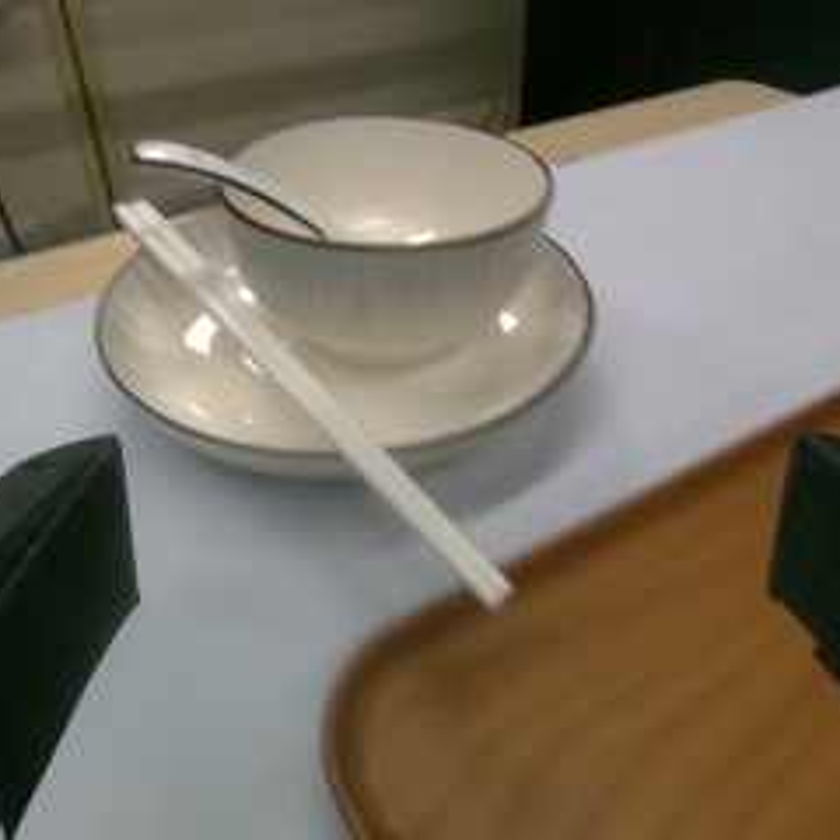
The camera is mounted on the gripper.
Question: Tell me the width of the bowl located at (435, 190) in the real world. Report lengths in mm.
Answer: 102 millimetres

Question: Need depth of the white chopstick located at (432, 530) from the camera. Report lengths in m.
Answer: 0.190 metres

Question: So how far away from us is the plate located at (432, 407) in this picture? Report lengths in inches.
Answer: 10.7 inches

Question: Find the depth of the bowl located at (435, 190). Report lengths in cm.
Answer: 30.7 centimetres

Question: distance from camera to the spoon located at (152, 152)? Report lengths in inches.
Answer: 9.7 inches

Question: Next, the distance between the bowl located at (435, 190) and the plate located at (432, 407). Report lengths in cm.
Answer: 9.5 centimetres

